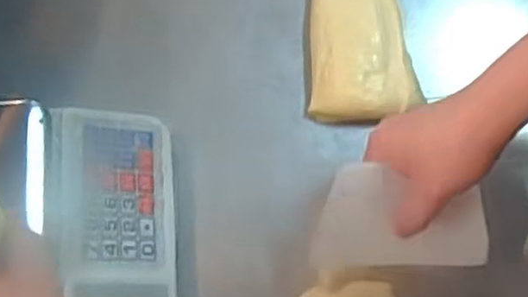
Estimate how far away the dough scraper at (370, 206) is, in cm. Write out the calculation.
Opposite edges: (311, 242), (488, 229)
Real size ≈ 13.0 cm
Size in the image = sqrt((488 - 311)^2 + (242 - 229)^2) = 177 px
Focal length ≈ 670 px
Depth = focal length * real size / size in the image = 670 * 13.0 / 177 = 49.2 cm
